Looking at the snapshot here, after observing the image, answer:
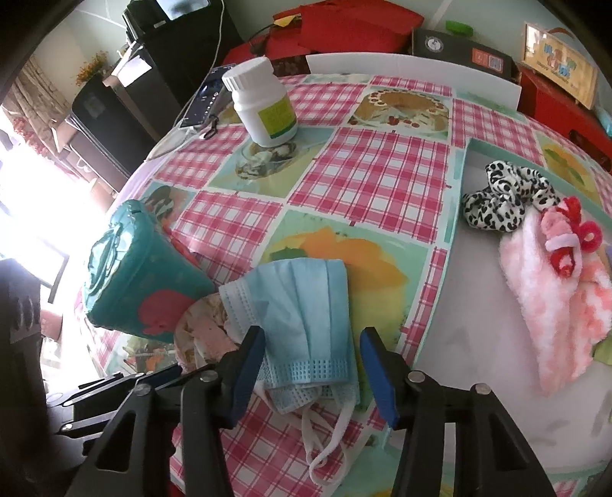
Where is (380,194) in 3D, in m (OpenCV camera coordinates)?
(0.056, -0.059, 0.174)

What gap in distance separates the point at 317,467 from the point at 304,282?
0.381 feet

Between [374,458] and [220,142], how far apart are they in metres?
0.378

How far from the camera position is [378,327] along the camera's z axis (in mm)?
134

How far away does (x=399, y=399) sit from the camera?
6.7cm

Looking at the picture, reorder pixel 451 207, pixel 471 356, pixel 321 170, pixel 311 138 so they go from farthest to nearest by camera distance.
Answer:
pixel 311 138 → pixel 321 170 → pixel 451 207 → pixel 471 356

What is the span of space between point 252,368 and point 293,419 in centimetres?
5.9

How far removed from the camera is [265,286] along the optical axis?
13.1cm

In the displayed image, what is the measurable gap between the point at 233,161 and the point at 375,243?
0.196 meters

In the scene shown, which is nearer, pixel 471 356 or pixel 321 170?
pixel 471 356

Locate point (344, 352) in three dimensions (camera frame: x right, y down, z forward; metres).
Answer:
(0.018, 0.043, 0.116)

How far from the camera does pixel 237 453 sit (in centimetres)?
11.7

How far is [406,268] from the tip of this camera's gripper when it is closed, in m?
0.073

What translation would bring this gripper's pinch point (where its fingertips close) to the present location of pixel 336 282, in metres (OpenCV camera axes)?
(0.014, -0.029, 0.002)

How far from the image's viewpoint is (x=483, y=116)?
0.186 m

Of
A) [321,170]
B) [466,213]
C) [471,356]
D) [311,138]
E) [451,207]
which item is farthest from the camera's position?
[311,138]

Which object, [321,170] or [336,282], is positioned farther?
[321,170]

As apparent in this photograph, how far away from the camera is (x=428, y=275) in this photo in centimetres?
13.8

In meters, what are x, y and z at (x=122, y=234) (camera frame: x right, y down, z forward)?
(-0.115, -0.021, 0.110)

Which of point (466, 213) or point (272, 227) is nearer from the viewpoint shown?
point (466, 213)

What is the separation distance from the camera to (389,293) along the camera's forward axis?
140 mm

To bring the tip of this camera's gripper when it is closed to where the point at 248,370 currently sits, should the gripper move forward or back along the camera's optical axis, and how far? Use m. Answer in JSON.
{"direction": "back", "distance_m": 0.041}

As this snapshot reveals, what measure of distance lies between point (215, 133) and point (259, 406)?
0.356 meters

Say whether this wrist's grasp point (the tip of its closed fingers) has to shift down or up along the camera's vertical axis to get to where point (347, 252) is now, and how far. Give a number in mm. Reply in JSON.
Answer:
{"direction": "up", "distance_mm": 48}

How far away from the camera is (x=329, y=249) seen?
164 millimetres

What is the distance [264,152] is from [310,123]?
2.69 inches

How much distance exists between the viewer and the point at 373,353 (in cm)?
9.6
